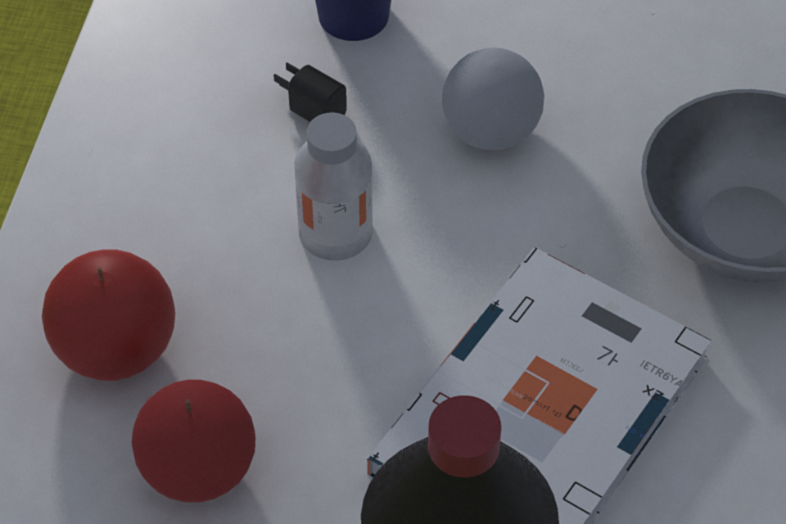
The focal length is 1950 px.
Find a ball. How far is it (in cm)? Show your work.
Pixel: (493, 98)
Edges: (442, 98), (544, 98)
Size in the image = 544 - 442 = 102 px
Real size ≈ 6.5 cm
Distance = focal length * real size / size in the image = 1950 * 6.5 / 102 = 124.3 cm
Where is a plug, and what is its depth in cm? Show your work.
Pixel: (313, 92)
Edges: (298, 114), (322, 72)
Size in the image = sqrt((322 - 298)^2 + (114 - 72)^2) = 48 px
Real size ≈ 3.3 cm
Distance = focal length * real size / size in the image = 1950 * 3.3 / 48 = 134.1 cm
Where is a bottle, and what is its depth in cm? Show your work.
Pixel: (333, 189)
Edges: (295, 187), (371, 185)
Size in the image = sqrt((371 - 295)^2 + (187 - 185)^2) = 76 px
Real size ≈ 4.6 cm
Distance = focal length * real size / size in the image = 1950 * 4.6 / 76 = 118.0 cm
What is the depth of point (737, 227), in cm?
124.8
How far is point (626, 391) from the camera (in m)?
1.16
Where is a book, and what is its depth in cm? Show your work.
Pixel: (563, 380)
Edges: (454, 348), (629, 469)
Size in the image = sqrt((629 - 454)^2 + (469 - 348)^2) = 213 px
Real size ≈ 12.7 cm
Distance = focal length * real size / size in the image = 1950 * 12.7 / 213 = 116.3 cm
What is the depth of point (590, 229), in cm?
125.2
